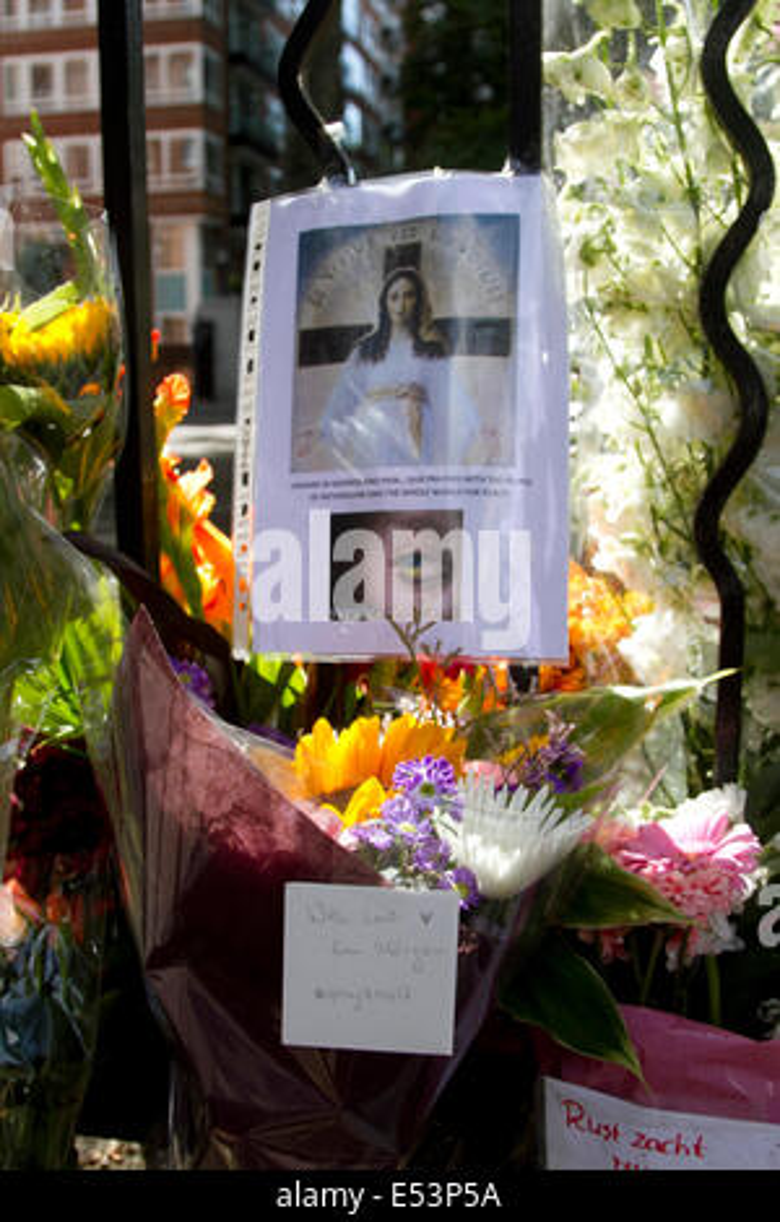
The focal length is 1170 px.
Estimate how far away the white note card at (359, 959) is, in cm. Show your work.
Edges: (281, 969), (457, 969)
Real span ≈ 10.1 cm
Span in the image = 457 − 281 = 176 px
Depth = focal length × real span / span in the image = 1170 × 10.1 / 176 = 67.1 cm
